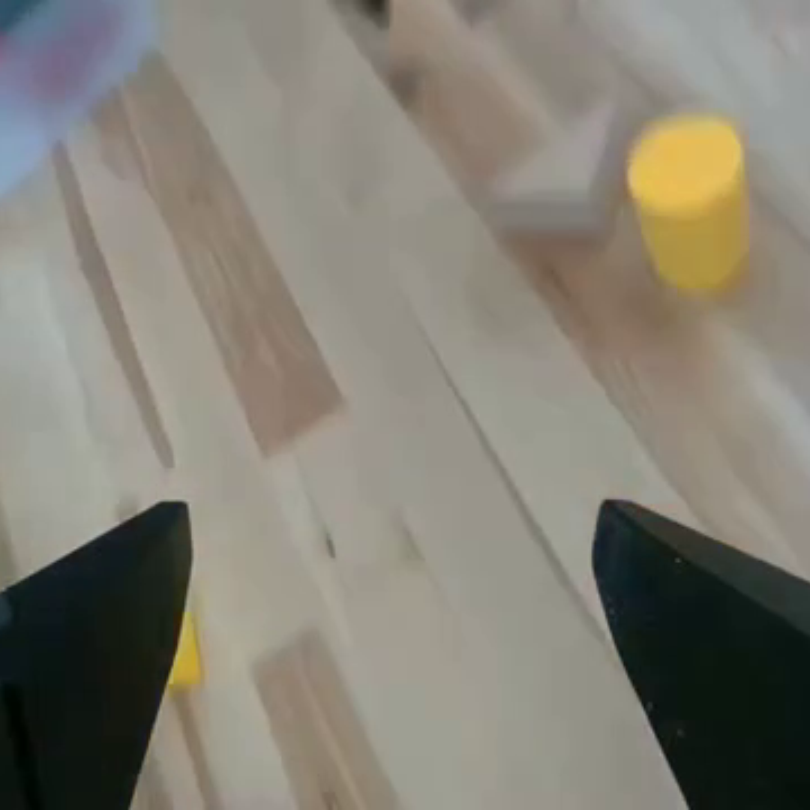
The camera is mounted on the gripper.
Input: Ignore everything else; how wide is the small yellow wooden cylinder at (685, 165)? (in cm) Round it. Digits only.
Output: 3
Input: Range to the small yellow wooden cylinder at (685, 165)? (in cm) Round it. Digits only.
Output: 20
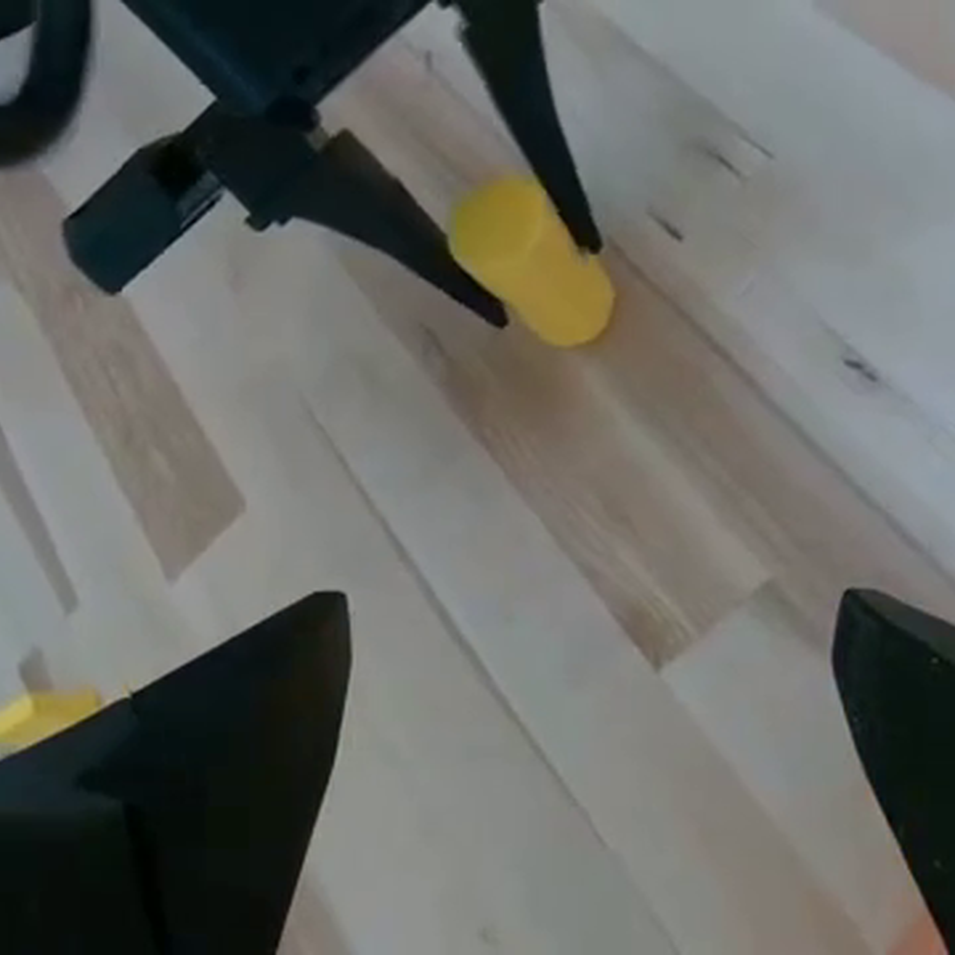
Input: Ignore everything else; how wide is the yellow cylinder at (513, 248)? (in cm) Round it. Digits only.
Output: 3
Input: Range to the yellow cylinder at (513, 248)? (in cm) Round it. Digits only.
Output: 23
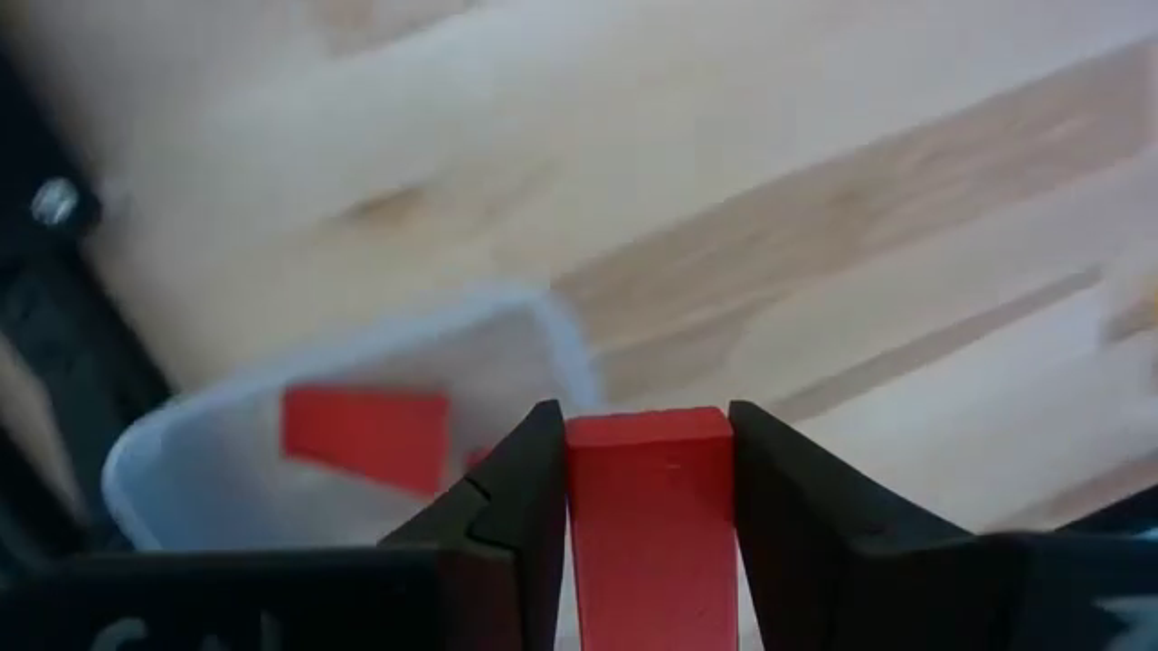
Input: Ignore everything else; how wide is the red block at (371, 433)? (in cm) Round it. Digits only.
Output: 3
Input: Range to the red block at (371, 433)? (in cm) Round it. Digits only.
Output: 22
